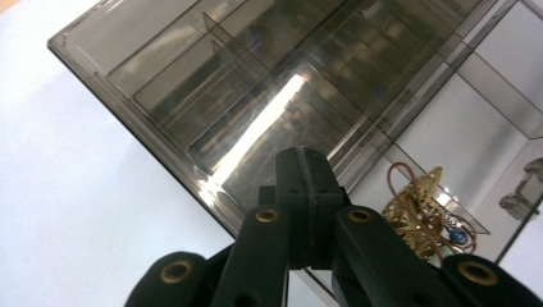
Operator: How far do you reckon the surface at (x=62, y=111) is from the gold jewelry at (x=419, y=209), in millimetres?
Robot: approx. 257 mm
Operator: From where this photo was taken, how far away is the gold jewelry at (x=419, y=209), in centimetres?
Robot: approx. 13.3 cm
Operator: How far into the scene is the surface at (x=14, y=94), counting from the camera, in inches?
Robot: approx. 8.5 in
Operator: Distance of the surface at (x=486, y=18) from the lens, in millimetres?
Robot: approx. 256 mm
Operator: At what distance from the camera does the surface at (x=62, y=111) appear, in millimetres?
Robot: approx. 216 mm
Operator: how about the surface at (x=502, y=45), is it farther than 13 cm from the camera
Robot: yes
